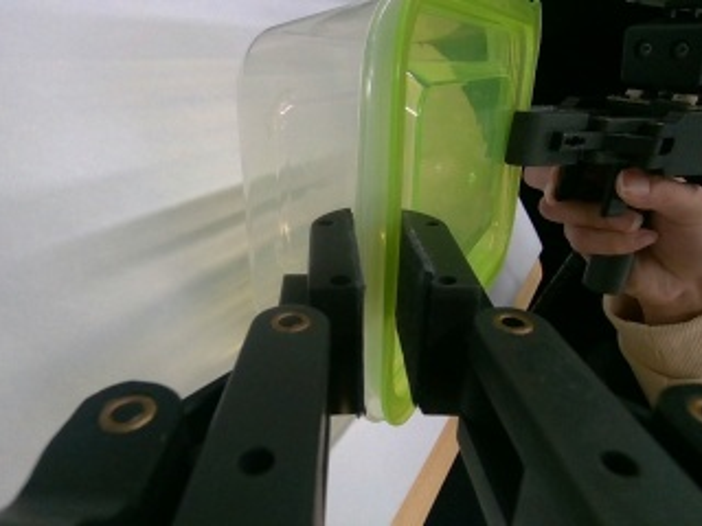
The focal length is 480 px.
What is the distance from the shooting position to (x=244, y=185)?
0.615 feet

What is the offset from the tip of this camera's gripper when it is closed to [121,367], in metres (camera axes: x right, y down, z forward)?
(-0.069, 0.035, 0.028)

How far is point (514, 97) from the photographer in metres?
0.206

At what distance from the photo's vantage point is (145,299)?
0.146 metres

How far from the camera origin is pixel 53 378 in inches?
4.78

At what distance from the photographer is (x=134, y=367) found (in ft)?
0.454

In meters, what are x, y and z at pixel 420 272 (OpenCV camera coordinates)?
(0.013, 0.002, 0.088)

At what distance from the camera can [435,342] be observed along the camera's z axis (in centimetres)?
8.4

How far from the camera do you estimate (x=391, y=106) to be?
10.1 cm

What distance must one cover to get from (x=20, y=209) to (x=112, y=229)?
25 millimetres

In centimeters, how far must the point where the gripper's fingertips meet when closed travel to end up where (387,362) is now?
3.3

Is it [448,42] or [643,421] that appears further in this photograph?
[448,42]

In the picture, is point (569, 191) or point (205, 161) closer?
point (205, 161)

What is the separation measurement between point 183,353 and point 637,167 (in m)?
0.217

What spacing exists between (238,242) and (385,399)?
3.43 inches

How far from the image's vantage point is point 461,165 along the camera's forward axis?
202mm

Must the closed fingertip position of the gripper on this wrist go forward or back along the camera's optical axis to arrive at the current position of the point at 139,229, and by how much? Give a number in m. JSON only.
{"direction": "forward", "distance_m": 0.044}

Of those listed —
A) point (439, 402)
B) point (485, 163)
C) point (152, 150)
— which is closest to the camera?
point (439, 402)

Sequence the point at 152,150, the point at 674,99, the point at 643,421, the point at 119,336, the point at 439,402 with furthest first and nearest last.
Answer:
the point at 674,99 > the point at 152,150 > the point at 119,336 > the point at 439,402 > the point at 643,421

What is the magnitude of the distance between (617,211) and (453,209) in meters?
0.107

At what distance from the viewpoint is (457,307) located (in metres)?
0.082

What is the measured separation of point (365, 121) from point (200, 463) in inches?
3.03

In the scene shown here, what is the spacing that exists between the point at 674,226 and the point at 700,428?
0.841 ft

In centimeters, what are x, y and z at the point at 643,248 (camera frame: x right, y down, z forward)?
(18.1, -0.9, 29.6)

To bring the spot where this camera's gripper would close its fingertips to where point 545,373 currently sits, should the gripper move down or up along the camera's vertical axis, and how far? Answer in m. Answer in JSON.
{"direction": "down", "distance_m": 0.019}

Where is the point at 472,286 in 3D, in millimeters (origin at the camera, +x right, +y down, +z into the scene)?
(21, 4, 82)

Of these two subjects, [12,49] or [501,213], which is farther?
[501,213]
